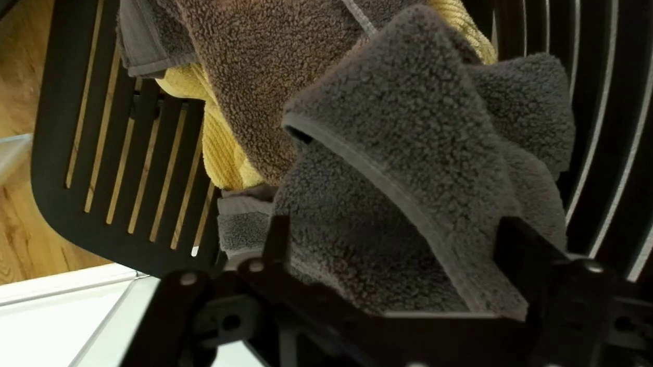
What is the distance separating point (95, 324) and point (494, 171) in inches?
35.21

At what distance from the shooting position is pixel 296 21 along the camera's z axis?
26.7cm

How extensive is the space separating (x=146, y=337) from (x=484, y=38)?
382 millimetres

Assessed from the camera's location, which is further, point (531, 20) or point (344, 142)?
point (531, 20)

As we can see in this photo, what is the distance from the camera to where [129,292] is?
0.889 meters

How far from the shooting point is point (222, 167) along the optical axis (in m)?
0.421

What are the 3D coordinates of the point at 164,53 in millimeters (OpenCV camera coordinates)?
(-138, -111, 326)

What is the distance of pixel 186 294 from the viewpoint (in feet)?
0.329

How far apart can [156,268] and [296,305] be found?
1.457 ft

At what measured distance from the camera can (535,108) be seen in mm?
222

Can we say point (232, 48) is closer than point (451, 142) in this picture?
No

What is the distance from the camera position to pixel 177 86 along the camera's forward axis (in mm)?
392

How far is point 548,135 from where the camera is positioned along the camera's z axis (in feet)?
0.742

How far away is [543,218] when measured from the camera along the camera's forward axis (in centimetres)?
20.1

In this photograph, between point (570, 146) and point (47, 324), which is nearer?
point (570, 146)

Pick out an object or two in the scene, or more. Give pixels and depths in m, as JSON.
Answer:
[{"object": "chair seat", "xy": [48, 177], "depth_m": 0.427}]

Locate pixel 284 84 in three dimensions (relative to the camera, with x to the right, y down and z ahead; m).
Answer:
(-0.030, -0.071, 0.275)

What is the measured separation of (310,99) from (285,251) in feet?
0.241
